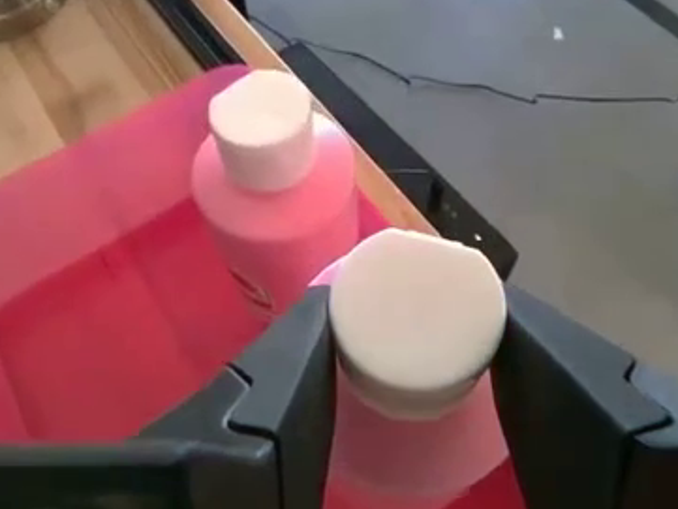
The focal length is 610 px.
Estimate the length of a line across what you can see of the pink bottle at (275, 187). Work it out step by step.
True size: about 4.7 cm
Endpoints: (210, 221), (352, 149)
Apparent size = sqrt((352 - 210)^2 + (221 - 149)^2) = 159 px
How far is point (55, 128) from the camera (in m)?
0.368
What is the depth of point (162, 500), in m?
0.035
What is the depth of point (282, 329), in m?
0.083
